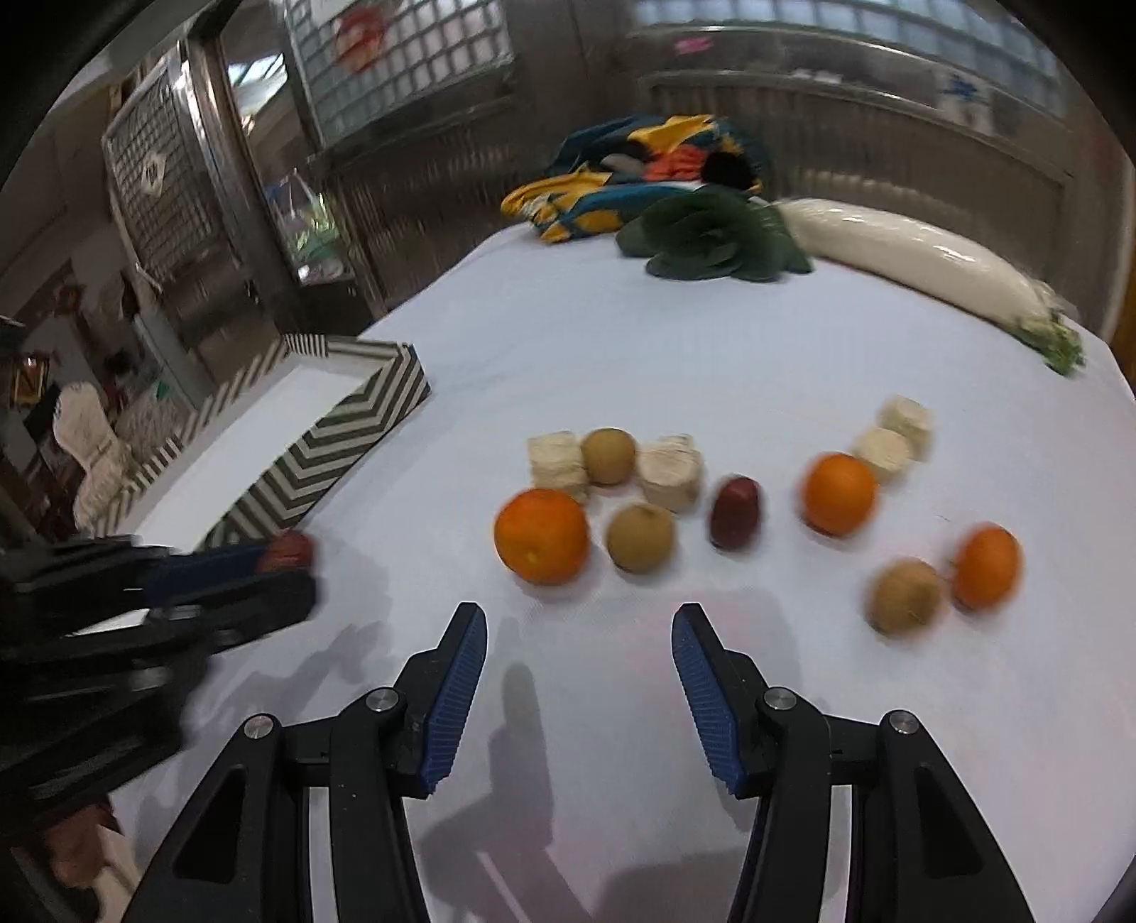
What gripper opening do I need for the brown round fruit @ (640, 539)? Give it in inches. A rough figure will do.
approx. 1 inch

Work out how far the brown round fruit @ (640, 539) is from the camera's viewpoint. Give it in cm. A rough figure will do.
approx. 15 centimeters

